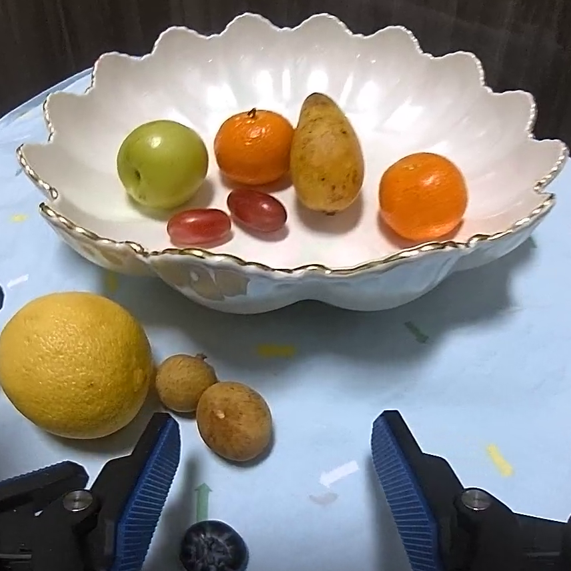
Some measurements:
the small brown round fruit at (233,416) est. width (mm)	25
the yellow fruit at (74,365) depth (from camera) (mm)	114
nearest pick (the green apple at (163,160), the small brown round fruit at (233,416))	small brown round fruit
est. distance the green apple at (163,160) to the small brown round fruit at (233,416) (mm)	126
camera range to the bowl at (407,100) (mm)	255
